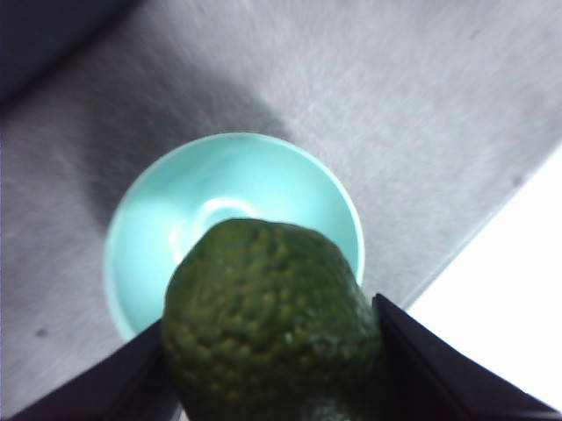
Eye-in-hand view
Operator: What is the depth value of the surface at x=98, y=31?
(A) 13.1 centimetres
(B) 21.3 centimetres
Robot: (B) 21.3 centimetres
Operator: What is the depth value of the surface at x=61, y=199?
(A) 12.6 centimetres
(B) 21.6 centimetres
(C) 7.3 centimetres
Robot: (B) 21.6 centimetres
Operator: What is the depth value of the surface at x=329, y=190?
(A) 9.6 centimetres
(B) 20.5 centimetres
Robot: (B) 20.5 centimetres
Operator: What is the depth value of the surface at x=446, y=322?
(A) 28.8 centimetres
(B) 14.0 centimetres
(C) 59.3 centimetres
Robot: (A) 28.8 centimetres
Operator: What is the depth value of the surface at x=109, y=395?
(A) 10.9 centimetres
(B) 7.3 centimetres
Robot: (B) 7.3 centimetres
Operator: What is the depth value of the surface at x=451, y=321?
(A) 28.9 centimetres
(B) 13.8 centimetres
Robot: (A) 28.9 centimetres
